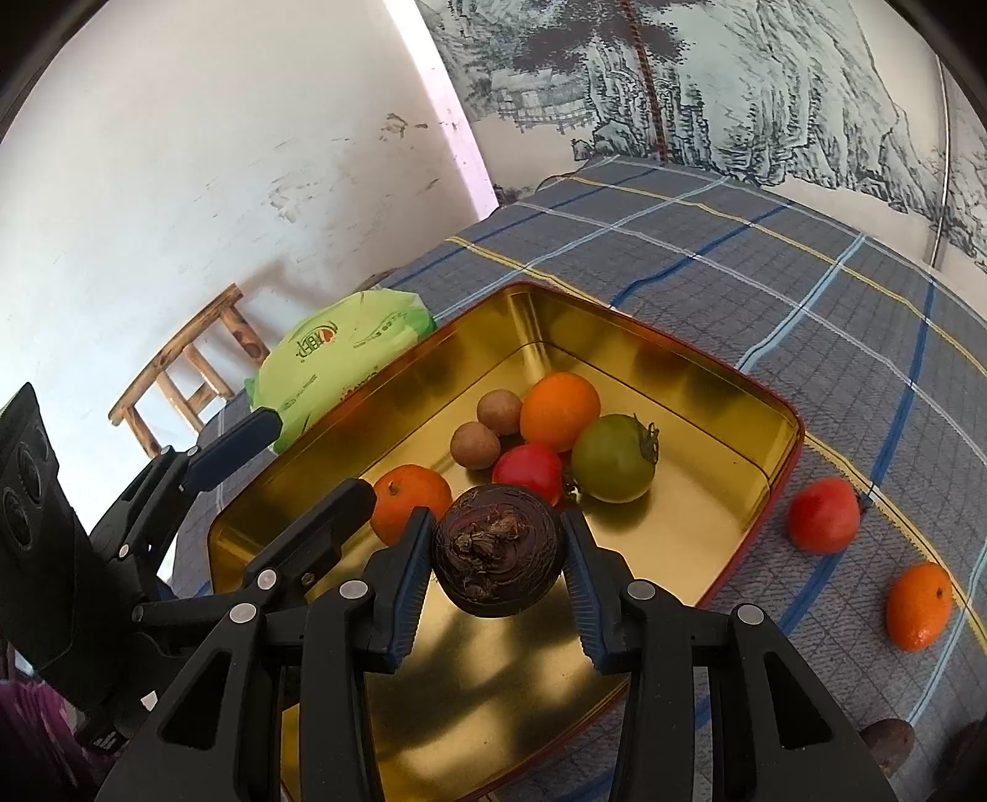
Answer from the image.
Estimate the distance from the camera to the gold metal tin. A rough figure will do. Say it as you would aloud.
Answer: Fifteen centimetres
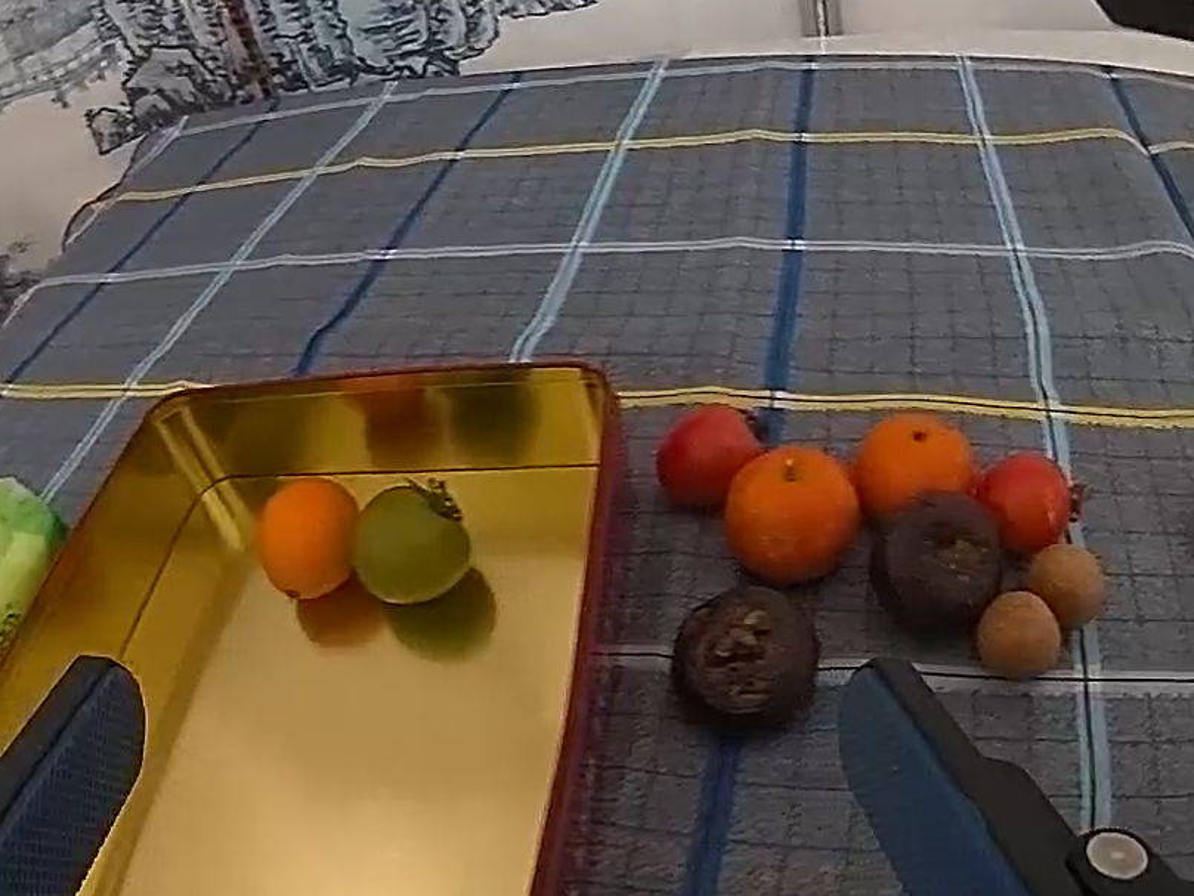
Estimate the distance from the camera to the green fruit. A rough figure will do. Say it as you would aloud.
Answer: Twenty-eight centimetres
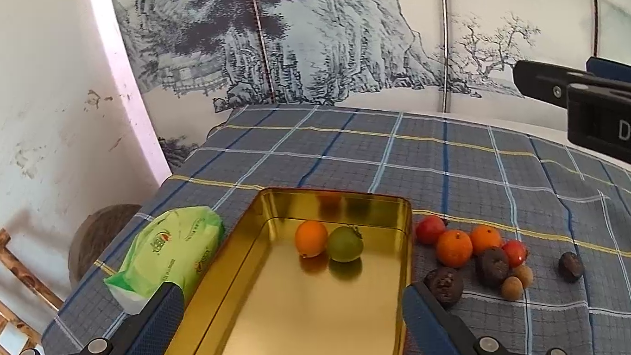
Estimate the distance from the camera to the gold tin. A rough figure will do. Say it as you would aloud.
Answer: Twenty-four centimetres
